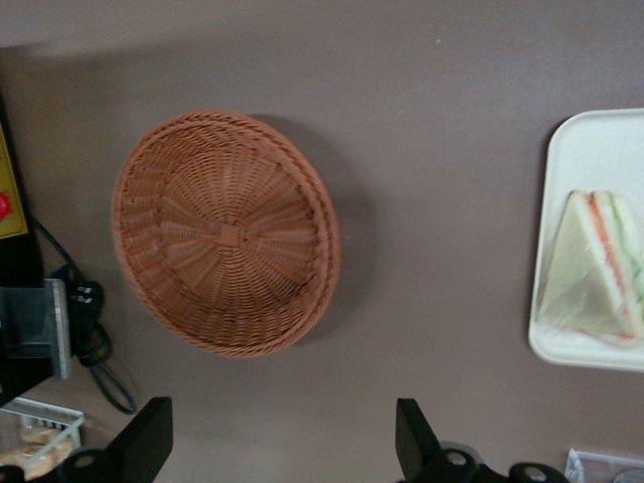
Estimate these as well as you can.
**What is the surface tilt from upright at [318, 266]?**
33°.

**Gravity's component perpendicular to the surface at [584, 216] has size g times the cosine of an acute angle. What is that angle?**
0°.

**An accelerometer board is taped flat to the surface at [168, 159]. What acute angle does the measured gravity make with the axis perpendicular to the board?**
58°.

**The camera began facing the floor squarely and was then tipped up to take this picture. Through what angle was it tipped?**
20°.

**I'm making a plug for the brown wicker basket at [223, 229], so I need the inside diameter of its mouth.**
10.6 in.

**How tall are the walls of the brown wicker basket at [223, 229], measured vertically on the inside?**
1.8 in.

